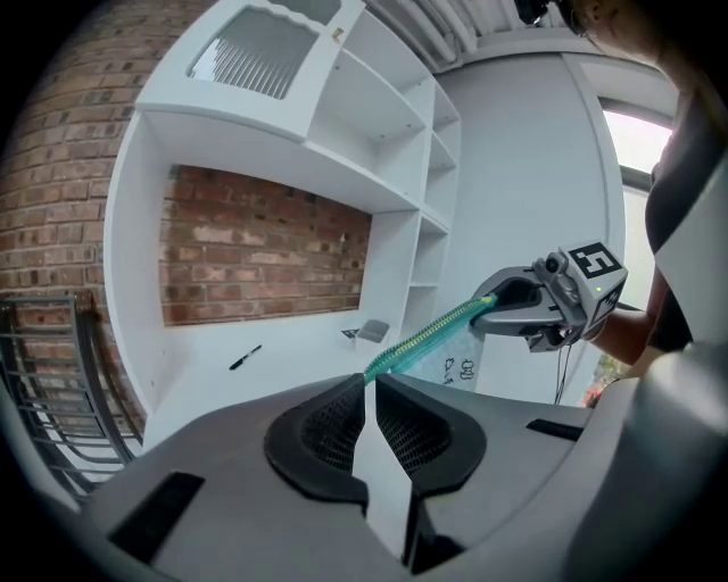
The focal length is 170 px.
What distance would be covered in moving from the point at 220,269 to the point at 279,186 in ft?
1.083

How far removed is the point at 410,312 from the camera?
872mm

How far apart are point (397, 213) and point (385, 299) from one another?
1.069 ft

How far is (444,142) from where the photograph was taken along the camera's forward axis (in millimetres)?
678

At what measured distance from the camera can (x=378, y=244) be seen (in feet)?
2.183

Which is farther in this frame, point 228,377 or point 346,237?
point 346,237

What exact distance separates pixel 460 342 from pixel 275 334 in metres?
0.548

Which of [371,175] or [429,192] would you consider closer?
[371,175]

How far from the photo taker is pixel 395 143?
21.90 inches

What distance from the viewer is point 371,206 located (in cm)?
58.5

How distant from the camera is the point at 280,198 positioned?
0.502 metres

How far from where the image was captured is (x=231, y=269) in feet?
1.497

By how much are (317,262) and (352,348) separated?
1.182 ft

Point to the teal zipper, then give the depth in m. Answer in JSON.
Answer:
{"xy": [427, 337], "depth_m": 0.152}

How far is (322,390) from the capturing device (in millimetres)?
80

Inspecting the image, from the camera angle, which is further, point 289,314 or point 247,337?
point 289,314

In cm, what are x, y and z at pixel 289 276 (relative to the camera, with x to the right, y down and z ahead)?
(-29.3, -5.5, 60.1)

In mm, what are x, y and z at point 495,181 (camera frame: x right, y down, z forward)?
(600, -525, 624)
